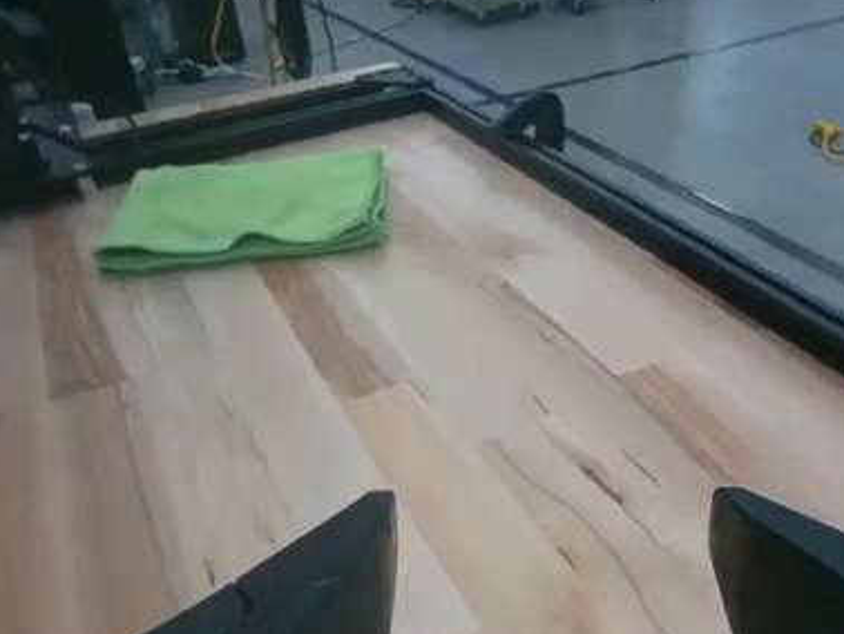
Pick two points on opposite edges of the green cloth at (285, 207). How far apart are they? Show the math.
True size ~ 19.2 cm
Opposite edges: (111, 224), (387, 198)
Apparent size = sqrt((387 - 111)**2 + (224 - 198)**2) = 277 px
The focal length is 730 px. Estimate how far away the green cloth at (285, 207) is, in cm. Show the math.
Distance = focal length * true size / apparent size = 730 * 19.2 / 277 = 50.6 cm
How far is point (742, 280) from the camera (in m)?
0.413
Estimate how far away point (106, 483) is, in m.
0.333
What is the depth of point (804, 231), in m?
2.252
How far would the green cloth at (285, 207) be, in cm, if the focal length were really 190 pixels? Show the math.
Distance = focal length * true size / apparent size = 190 * 19.2 / 277 = 13.2 cm
